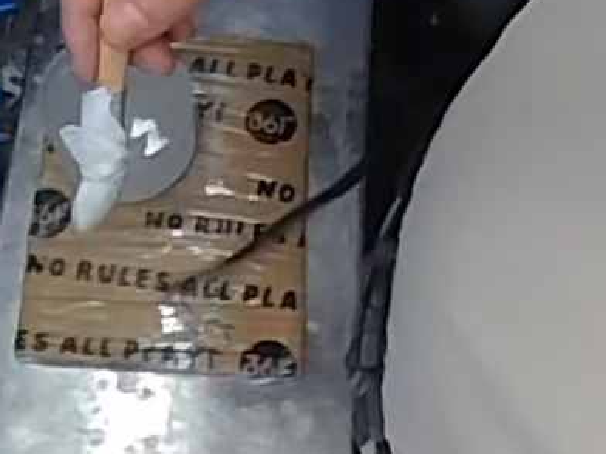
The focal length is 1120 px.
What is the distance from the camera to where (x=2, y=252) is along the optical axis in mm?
727

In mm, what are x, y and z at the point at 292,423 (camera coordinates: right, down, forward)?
(-8, 119, 697)

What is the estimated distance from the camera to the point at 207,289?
0.71 meters

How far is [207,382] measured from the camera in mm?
702

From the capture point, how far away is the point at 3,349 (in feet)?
2.30

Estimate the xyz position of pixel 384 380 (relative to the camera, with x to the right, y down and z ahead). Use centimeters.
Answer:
(3.1, 6.0, 45.6)

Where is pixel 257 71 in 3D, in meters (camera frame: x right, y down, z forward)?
(-0.033, -0.109, 0.780)

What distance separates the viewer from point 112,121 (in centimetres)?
41.5

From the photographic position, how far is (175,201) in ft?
2.43

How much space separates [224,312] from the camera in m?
0.71

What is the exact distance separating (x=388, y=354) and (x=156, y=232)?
1.000ft

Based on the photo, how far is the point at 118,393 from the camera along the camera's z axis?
0.70 m

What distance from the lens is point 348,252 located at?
2.426 ft
